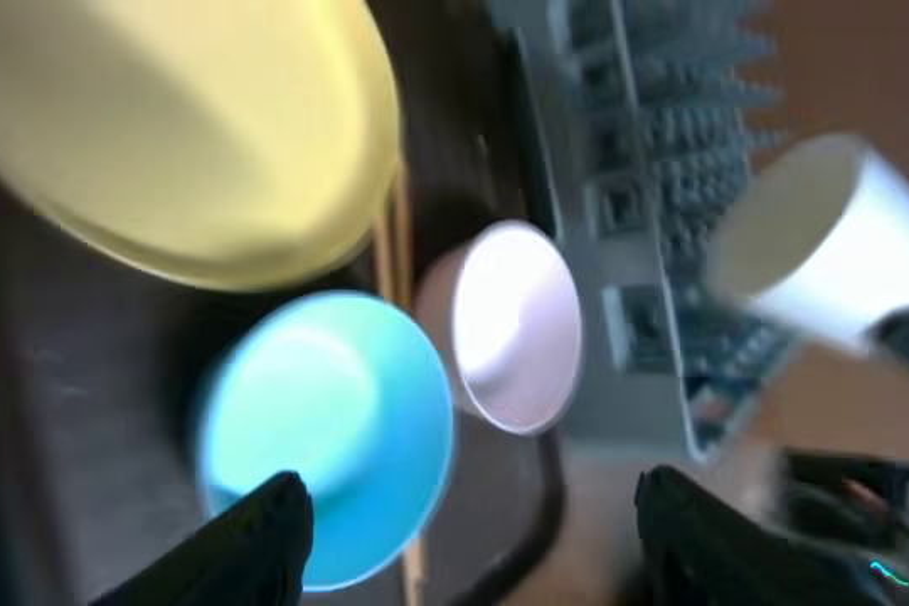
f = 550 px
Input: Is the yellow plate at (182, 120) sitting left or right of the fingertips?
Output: Left
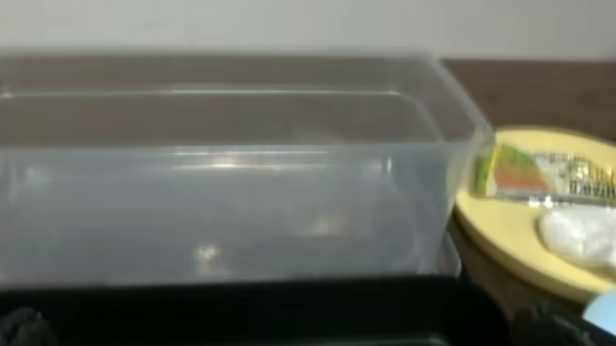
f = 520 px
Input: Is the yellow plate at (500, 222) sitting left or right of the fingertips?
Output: Right
